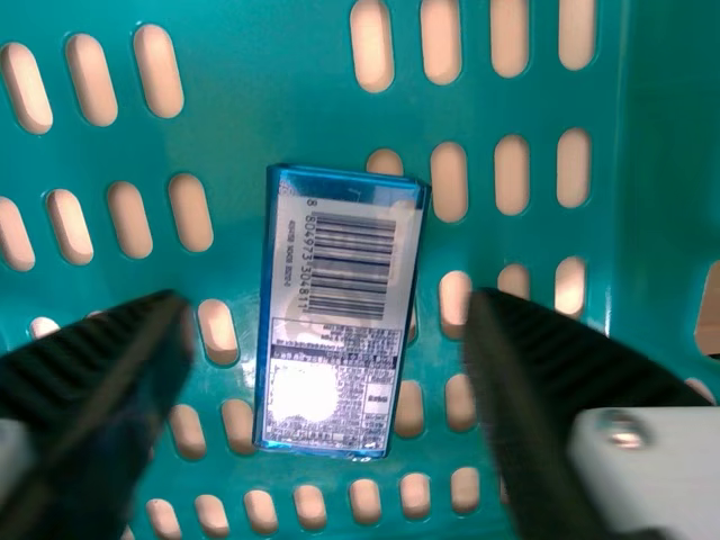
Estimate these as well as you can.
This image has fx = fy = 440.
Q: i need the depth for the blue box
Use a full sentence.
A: The blue box appears at a camera distance of 11.4 cm.
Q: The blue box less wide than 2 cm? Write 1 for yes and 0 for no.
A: 0
